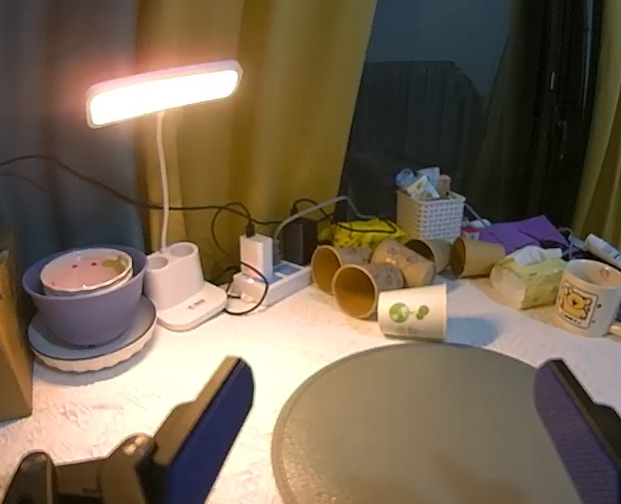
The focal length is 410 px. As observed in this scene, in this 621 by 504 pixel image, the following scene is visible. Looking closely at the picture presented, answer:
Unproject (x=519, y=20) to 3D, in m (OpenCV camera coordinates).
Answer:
(0.659, -0.794, 1.061)

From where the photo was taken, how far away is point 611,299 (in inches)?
16.60

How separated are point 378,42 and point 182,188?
609 mm

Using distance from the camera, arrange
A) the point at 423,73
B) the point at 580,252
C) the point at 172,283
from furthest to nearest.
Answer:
1. the point at 423,73
2. the point at 580,252
3. the point at 172,283

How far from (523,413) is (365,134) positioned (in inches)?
27.47

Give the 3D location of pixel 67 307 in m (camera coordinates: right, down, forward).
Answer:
(-0.260, 0.055, 0.367)

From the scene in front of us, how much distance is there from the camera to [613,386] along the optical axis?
35.1 centimetres

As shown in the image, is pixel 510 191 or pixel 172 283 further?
pixel 510 191

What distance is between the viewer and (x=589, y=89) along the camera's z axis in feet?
3.175

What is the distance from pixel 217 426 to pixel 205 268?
1.650ft

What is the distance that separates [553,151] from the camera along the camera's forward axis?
1087 millimetres

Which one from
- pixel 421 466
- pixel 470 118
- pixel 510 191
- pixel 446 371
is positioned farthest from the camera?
pixel 510 191

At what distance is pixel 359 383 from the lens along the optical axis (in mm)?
399

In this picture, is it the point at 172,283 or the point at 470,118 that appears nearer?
the point at 172,283

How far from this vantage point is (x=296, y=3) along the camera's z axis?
1.579ft

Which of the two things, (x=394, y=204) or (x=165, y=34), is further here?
(x=394, y=204)

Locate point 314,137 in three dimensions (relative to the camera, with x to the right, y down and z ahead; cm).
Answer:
(0.2, -17.4, 59.8)

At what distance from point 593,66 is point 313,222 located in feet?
3.491

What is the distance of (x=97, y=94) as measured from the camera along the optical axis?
0.288m

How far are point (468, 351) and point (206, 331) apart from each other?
0.323 metres

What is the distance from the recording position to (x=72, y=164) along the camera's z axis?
0.454 metres

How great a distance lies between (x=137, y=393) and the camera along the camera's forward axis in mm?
370

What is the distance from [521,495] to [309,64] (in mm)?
574
